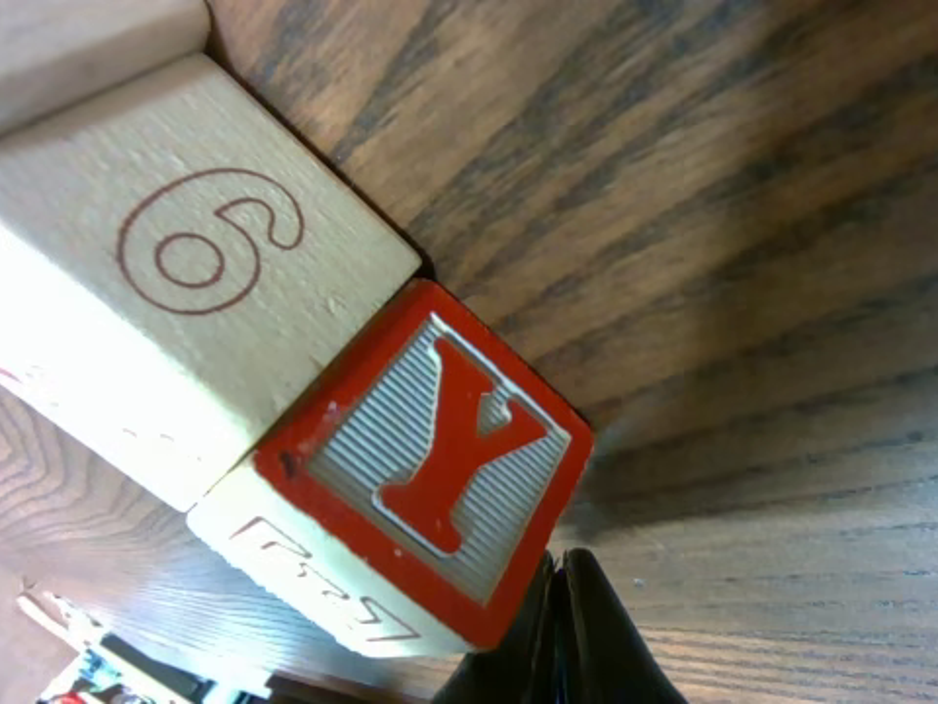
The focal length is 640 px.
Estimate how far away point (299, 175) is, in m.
0.065
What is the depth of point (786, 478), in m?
0.072
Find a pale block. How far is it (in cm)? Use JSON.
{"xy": [165, 263], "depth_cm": 5.6}
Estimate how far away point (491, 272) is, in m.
0.069
